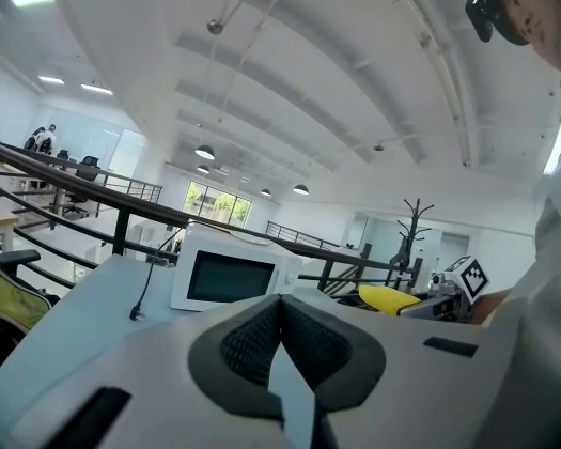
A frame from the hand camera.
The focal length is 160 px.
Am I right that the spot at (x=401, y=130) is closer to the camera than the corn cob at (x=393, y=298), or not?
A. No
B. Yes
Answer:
A. No
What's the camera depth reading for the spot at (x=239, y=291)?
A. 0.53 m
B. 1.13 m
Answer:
A. 0.53 m
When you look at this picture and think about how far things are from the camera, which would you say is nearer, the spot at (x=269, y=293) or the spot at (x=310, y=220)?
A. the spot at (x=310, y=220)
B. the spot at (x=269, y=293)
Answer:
B. the spot at (x=269, y=293)
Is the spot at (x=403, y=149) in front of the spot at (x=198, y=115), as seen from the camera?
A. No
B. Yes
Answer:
B. Yes
